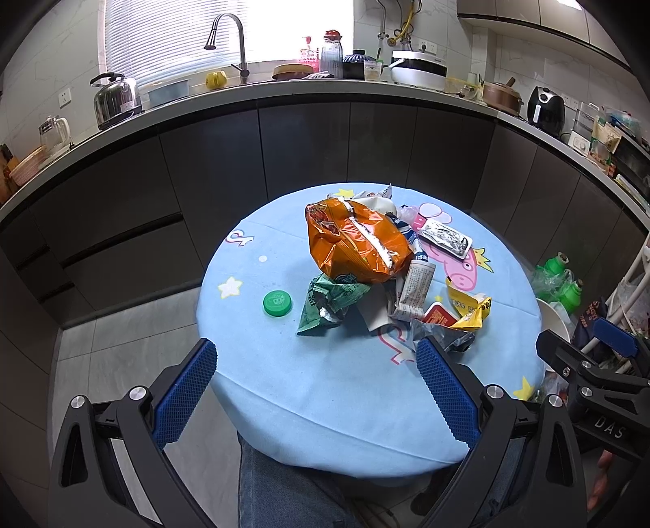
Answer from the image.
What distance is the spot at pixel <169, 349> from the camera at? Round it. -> 34 inches.
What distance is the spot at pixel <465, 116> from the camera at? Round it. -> 37 inches.
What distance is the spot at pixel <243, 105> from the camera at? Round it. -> 25 inches.
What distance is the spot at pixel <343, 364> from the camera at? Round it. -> 10 inches.
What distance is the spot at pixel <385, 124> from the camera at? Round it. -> 34 inches.
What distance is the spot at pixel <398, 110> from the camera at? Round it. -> 33 inches.
